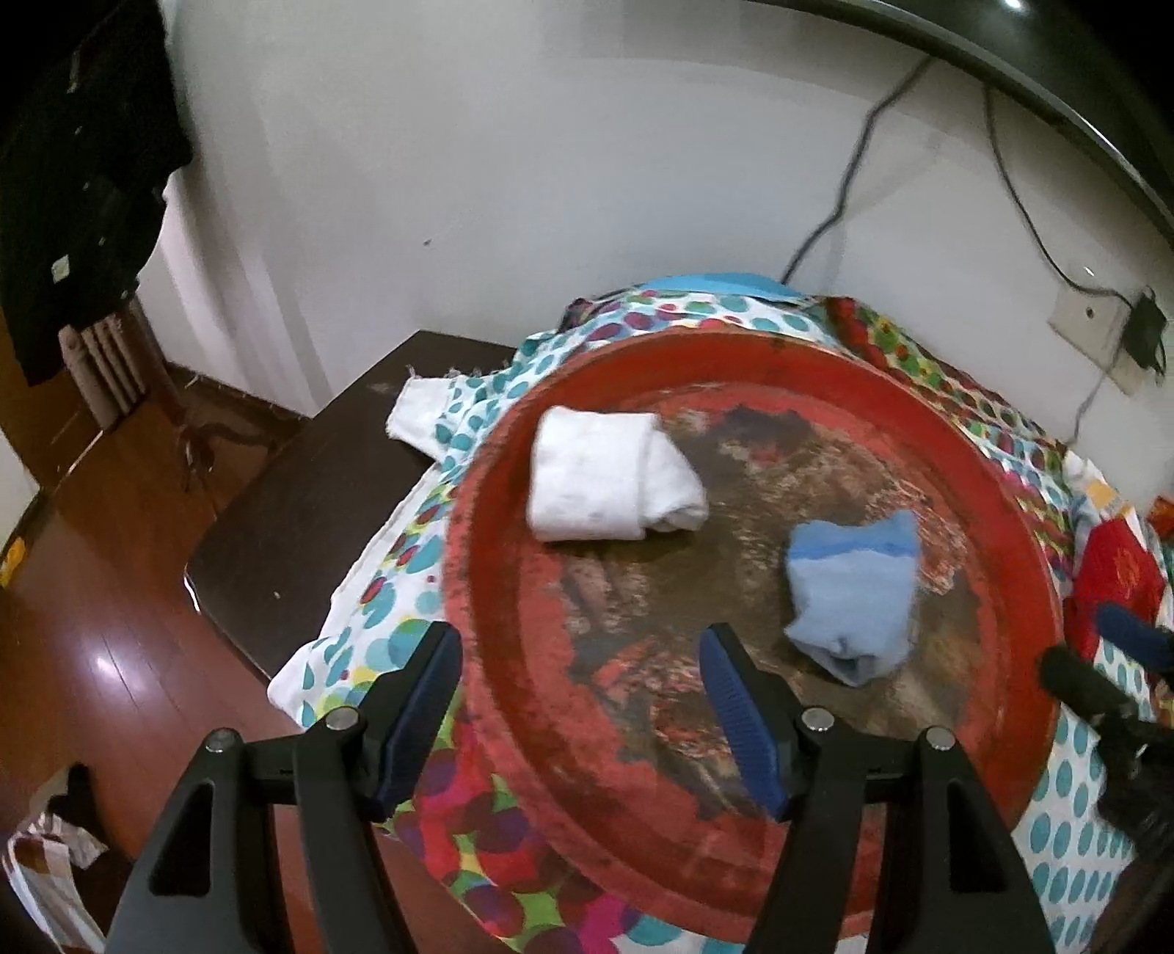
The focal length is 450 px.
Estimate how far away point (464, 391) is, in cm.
50.4
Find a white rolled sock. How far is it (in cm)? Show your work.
Location: (613, 477)
Opposite edges: (531, 474), (696, 474)
Span in the image = 696 - 531 = 165 px
True span: about 7.1 cm
Depth = focal length * true span / span in the image = 450 * 7.1 / 165 = 19.4 cm
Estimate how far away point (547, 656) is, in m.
0.174
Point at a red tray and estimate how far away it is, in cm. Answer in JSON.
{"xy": [506, 741], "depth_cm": 11.8}
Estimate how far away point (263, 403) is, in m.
1.134
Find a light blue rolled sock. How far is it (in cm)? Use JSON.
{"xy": [855, 594], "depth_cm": 14.9}
